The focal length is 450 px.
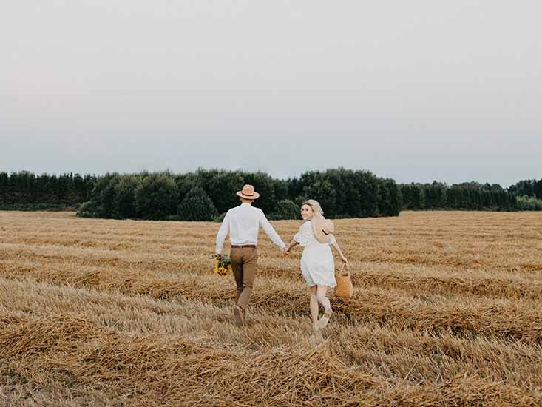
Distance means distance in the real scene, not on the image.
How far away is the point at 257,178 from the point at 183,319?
38234 mm

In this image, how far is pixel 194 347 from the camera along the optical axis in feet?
15.9

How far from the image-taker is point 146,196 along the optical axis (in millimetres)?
41560

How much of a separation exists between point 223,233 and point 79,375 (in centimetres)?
274

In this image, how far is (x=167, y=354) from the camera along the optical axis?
15.6 ft

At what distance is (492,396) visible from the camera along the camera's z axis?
12.5 ft

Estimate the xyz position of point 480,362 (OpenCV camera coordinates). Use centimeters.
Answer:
(222, 168, 476)

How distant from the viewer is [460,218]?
2833cm

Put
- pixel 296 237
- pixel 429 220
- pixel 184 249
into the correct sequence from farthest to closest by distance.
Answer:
pixel 429 220 > pixel 184 249 > pixel 296 237

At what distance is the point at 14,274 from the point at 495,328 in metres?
9.68

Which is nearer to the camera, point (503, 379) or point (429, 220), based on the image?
point (503, 379)

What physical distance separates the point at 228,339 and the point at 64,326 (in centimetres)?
206

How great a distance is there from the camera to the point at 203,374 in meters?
4.33

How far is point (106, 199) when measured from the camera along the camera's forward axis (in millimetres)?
43330

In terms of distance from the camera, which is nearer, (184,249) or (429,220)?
(184,249)

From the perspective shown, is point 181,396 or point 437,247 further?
point 437,247

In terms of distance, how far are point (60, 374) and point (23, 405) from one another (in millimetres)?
643

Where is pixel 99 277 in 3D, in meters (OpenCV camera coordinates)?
(-3.64, 1.56, 9.39)

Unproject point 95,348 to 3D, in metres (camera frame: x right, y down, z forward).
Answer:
(-1.95, 1.61, 4.93)

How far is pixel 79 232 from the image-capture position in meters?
19.6

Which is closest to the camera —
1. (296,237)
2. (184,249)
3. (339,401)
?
(339,401)

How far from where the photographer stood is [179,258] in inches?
463

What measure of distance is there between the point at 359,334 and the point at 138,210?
1523 inches
